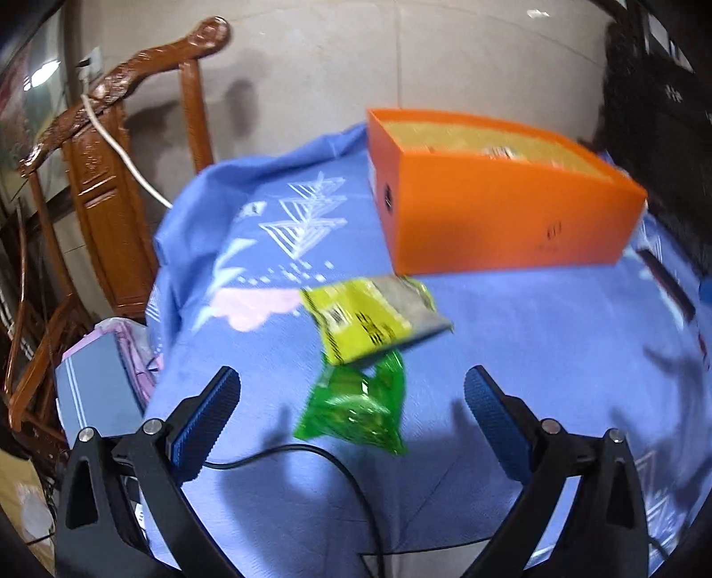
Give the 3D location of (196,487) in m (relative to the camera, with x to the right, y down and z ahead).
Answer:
(-0.101, 0.127, 0.123)

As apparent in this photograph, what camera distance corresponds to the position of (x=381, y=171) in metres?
0.260

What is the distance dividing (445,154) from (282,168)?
0.327m

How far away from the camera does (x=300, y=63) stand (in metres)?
0.347

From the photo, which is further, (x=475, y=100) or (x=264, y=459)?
(x=475, y=100)

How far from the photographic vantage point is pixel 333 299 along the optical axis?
198mm

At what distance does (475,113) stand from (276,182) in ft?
1.323

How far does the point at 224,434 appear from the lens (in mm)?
152

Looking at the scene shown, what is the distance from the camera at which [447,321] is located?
194mm

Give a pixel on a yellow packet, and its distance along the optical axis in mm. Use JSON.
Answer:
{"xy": [370, 320], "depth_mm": 178}

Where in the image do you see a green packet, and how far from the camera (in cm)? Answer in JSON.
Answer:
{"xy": [356, 411], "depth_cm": 14.1}

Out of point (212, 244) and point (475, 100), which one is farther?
point (475, 100)

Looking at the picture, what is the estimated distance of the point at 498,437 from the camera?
0.245ft

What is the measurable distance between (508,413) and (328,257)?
22.6cm

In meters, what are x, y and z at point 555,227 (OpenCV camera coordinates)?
(0.193, -0.062, 0.203)

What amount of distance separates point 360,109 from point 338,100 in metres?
0.043

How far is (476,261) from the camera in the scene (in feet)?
0.765

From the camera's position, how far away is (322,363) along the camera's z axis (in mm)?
191

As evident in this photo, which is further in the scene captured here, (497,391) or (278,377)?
(278,377)
